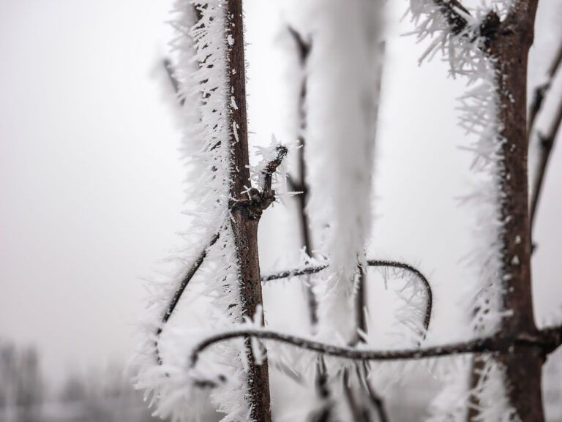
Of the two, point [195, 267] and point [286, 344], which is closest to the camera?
point [286, 344]

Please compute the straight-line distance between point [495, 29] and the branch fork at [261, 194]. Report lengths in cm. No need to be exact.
approximately 9 centimetres

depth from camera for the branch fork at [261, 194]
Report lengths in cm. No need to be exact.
approximately 20 centimetres

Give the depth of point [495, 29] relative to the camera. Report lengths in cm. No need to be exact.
approximately 18 centimetres

